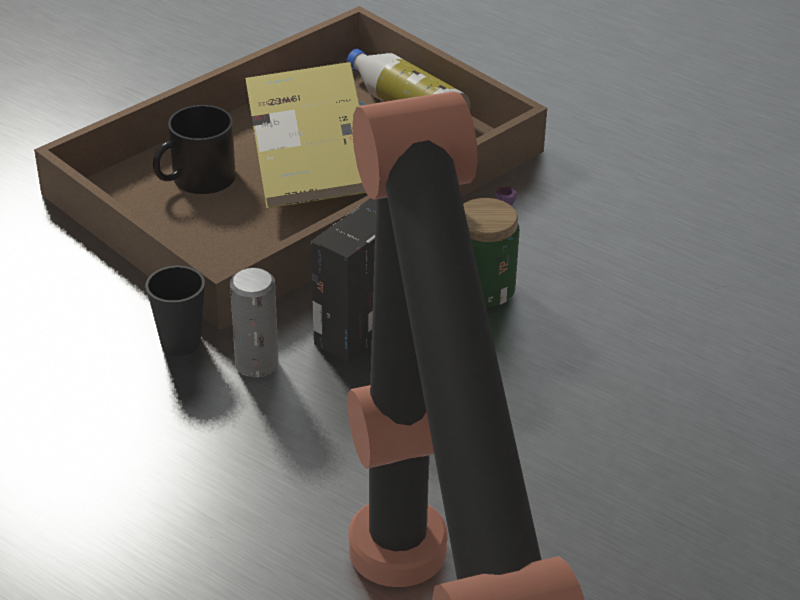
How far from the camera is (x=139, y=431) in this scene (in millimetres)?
1907

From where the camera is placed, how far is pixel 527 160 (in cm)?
235.5

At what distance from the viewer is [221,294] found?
2.02 meters

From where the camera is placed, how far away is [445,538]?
1739 mm

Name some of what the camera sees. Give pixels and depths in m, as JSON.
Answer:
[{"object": "cup", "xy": [177, 307], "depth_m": 1.952}, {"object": "nut", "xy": [506, 195], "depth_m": 2.284}]

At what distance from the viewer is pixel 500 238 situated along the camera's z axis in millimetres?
2024

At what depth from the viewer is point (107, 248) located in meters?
2.18

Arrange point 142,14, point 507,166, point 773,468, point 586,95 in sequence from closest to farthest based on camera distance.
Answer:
point 773,468
point 507,166
point 586,95
point 142,14

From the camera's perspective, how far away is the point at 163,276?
1999mm

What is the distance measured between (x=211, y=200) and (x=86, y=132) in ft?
0.65

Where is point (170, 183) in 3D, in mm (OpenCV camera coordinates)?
(-323, -164, 2294)

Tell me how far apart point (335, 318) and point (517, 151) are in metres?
0.49

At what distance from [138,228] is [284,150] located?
0.813 ft

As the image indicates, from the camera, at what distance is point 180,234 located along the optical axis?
2.20m

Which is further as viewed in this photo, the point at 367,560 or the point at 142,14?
the point at 142,14

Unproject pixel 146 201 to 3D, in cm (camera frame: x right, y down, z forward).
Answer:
(-35.2, -13.7, 226.0)

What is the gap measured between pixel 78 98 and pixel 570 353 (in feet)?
2.98

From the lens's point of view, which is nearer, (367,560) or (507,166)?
(367,560)
